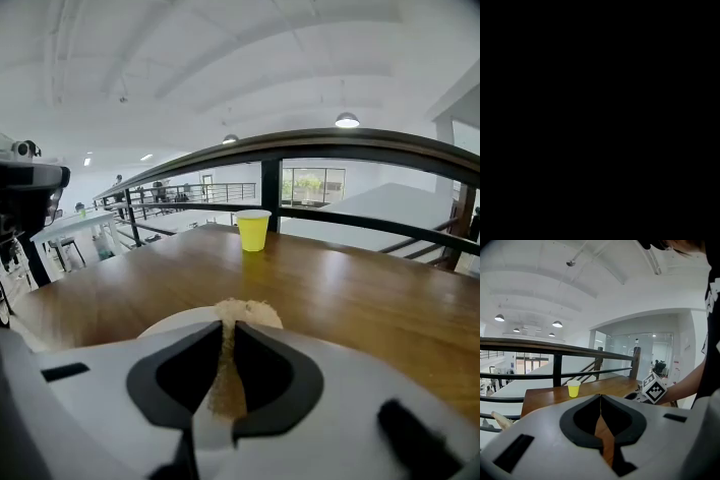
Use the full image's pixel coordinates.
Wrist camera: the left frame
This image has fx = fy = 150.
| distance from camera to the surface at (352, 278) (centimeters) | 22.1 |
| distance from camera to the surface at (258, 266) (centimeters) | 26.5 |
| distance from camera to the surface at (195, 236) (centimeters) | 43.8 |
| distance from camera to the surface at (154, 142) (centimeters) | 405.7 |
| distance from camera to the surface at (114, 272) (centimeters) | 23.7 |
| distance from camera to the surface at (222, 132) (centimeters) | 502.7 |
